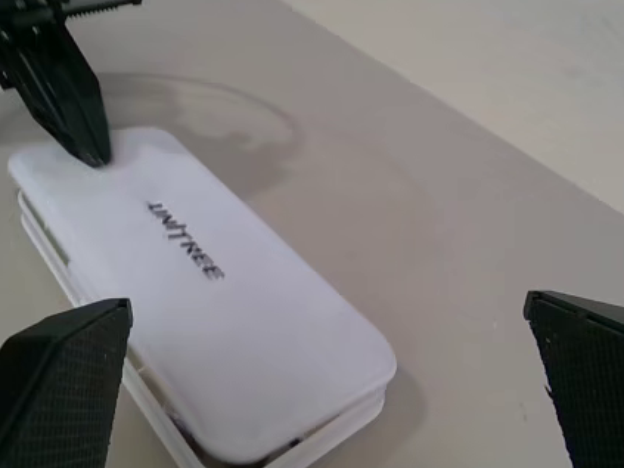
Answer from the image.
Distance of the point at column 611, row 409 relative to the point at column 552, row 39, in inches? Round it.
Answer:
20
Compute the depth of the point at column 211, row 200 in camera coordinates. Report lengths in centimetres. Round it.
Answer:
26
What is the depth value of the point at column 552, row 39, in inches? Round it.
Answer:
20
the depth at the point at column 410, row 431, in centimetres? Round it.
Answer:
20
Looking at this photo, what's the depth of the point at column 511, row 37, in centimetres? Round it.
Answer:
51
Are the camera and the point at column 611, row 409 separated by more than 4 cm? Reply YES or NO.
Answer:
YES
